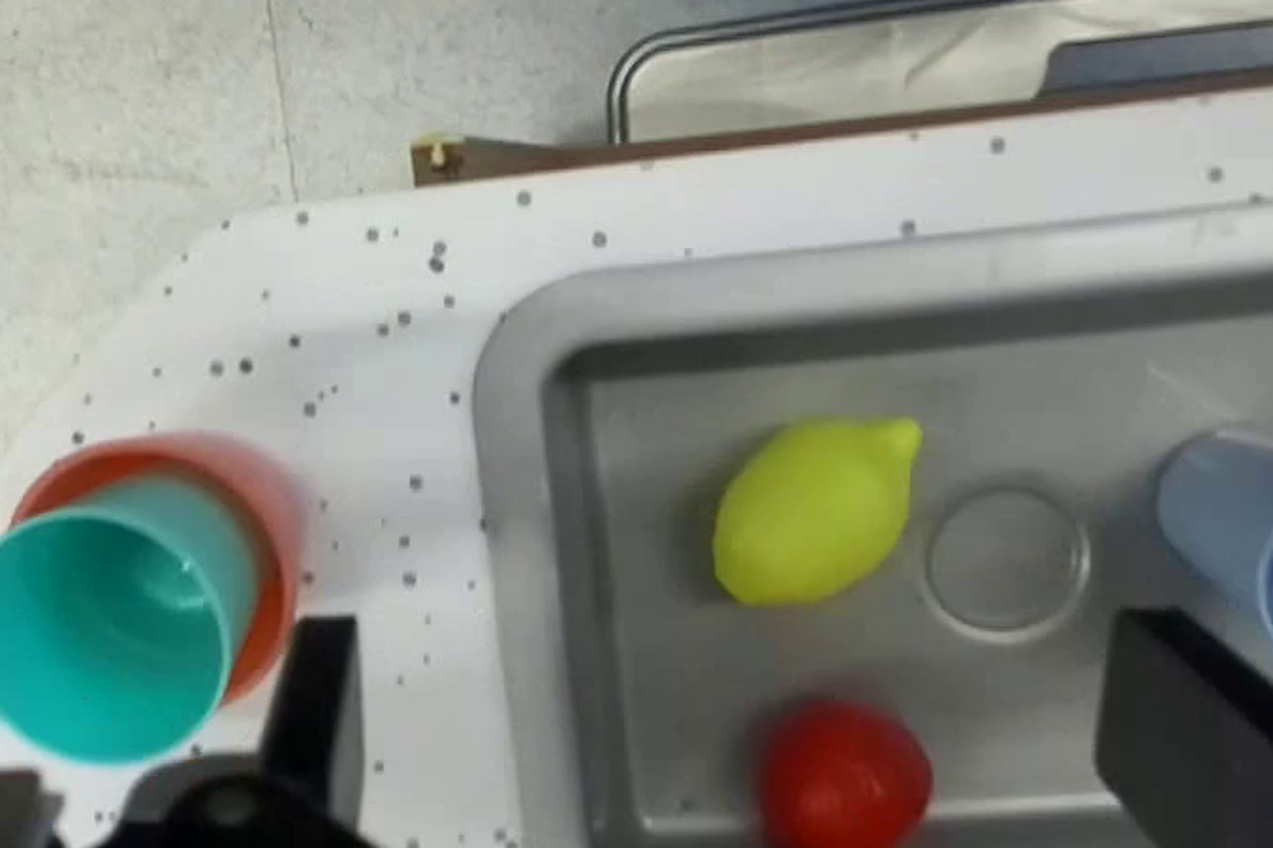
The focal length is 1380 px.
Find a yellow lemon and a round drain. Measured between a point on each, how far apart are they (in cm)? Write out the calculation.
Yellow lemon: pixel (809, 525), depth ~ 33.3 cm
Round drain: pixel (1008, 544), depth ~ 34.8 cm
Difference across the image ~ 5.4 cm
Depth difference = 34.8 - 33.3 = 1.5 cm
Straight-line distance = sqrt(difference across the image**2 + depth difference**2) = sqrt(5.4**2 + 1.5**2) = 5.6 cm
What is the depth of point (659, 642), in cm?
36.1
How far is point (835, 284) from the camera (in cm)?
28.2
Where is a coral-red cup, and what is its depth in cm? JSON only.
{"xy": [215, 459], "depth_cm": 27.2}
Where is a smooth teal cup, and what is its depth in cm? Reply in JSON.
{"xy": [115, 585], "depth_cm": 29.4}
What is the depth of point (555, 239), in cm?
28.8
